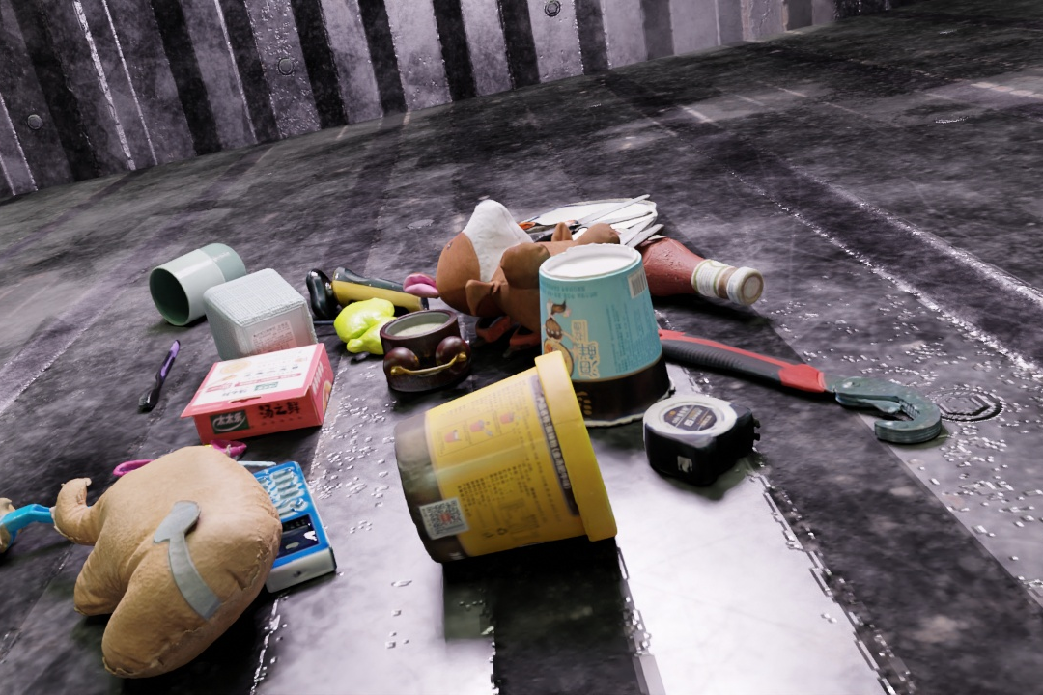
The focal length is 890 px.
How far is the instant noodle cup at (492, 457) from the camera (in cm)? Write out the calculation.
Opposite edges: (539, 355), (598, 541)
Real span across the view ≈ 12.2 cm
Apparent span = √((598 - 539)² + (541 - 355)²) = 195 px
Distance = focal length × real span / apparent span = 890 × 12.2 / 195 = 55.7 cm
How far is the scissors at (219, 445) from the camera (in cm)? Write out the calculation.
Opposite edges: (112, 472), (274, 463)
Real span across the view ≈ 13.2 cm
Apparent span = √((274 - 112)² + (472 - 463)²) = 162 px
Distance = focal length × real span / apparent span = 890 × 13.2 / 162 = 72.5 cm
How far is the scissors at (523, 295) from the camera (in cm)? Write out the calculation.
Opposite edges: (478, 336), (659, 226)
Real span across the view ≈ 20.8 cm
Apparent span = √((659 - 478)² + (336 - 226)²) = 212 px
Distance = focal length × real span / apparent span = 890 × 20.8 / 212 = 87.3 cm
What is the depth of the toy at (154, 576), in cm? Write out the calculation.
Opposite edges: (73, 592), (281, 532)
Real span across the view ≈ 14.5 cm
Apparent span = √((281 - 73)² + (592 - 532)²) = 216 px
Distance = focal length × real span / apparent span = 890 × 14.5 / 216 = 59.7 cm
